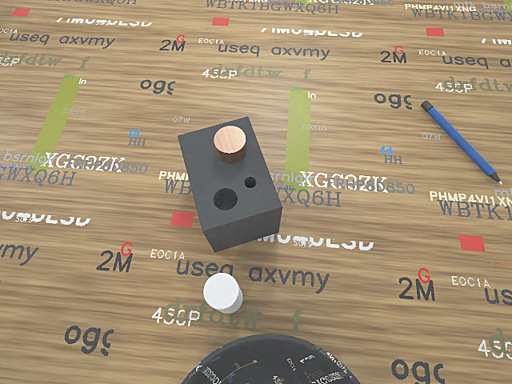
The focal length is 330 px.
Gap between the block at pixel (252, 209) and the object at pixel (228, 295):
1.1 inches
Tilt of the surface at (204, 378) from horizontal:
64 degrees
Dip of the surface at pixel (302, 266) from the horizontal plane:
0 degrees
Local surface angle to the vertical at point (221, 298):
90 degrees
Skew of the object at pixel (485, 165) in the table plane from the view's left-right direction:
61 degrees
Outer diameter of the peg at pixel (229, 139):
0.9 inches
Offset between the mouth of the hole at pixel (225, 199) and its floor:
0.4 inches
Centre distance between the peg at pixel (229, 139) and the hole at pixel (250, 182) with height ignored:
1.2 inches
